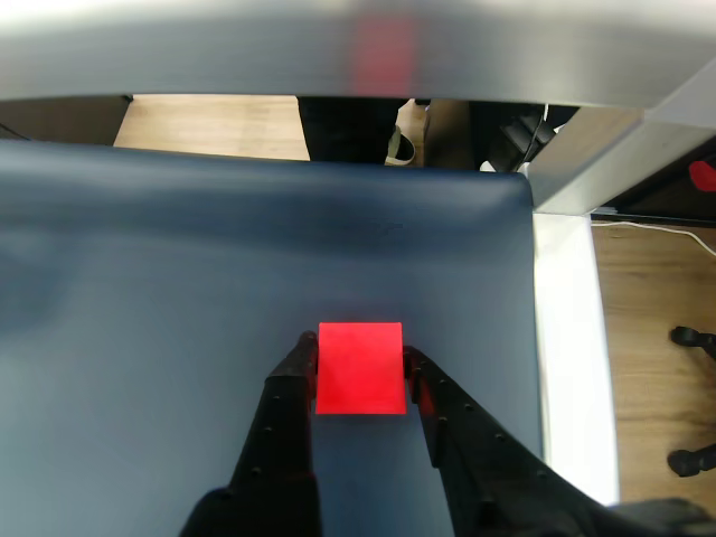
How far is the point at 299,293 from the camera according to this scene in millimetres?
152

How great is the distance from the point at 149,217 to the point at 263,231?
6.7 centimetres

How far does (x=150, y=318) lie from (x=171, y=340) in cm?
1.8

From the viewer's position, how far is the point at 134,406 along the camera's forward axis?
0.141m

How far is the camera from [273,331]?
0.485ft

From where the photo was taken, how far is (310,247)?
15.6cm

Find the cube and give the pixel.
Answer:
(360,370)

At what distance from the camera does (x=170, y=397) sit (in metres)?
0.142

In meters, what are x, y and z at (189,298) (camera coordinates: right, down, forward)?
(-0.088, 0.016, 0.151)

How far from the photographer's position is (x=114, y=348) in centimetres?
14.7

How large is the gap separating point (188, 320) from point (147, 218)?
2.57 inches

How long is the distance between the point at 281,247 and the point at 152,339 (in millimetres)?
84

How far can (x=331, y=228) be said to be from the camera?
158 millimetres

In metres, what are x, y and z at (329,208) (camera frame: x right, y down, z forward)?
(-0.012, -0.035, 0.160)

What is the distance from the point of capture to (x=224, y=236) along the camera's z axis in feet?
0.516
